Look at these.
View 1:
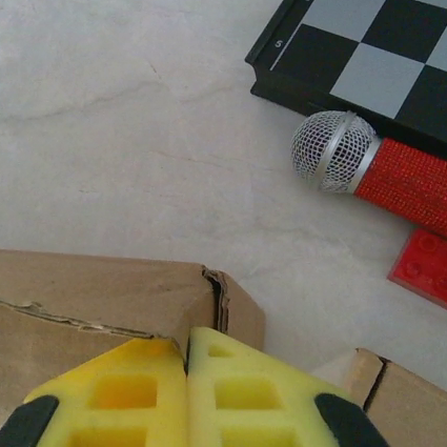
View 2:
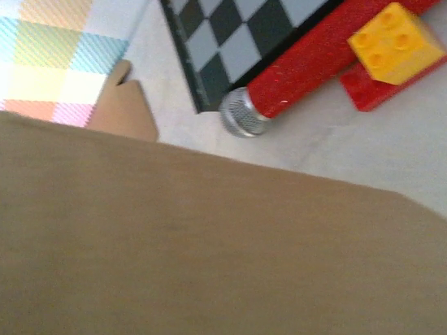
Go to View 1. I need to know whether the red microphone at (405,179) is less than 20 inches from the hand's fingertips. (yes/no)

Yes

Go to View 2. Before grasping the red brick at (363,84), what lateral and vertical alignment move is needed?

4.3 inches to the right and 0.4 inches up, then it's aligned.

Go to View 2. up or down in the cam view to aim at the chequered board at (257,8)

In the picture, up.

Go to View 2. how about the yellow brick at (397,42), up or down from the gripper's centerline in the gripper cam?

Camera frame says up.

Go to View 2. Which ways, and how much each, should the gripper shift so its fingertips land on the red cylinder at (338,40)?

Move the gripper 3.4 inches to the right, 1.6 inches up and 6.6 inches forward.

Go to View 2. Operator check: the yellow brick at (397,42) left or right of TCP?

Confirmed: right.

